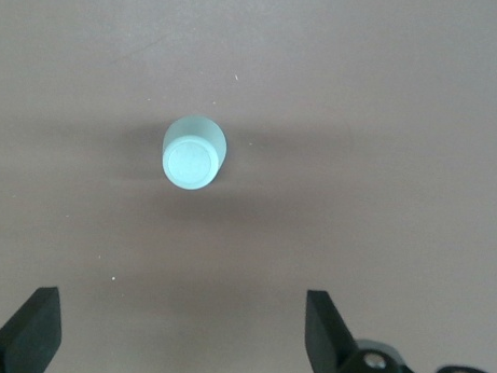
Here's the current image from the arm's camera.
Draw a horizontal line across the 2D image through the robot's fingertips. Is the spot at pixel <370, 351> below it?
Yes.
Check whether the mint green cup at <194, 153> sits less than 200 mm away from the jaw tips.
No.
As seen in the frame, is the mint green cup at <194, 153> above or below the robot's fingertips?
Above.
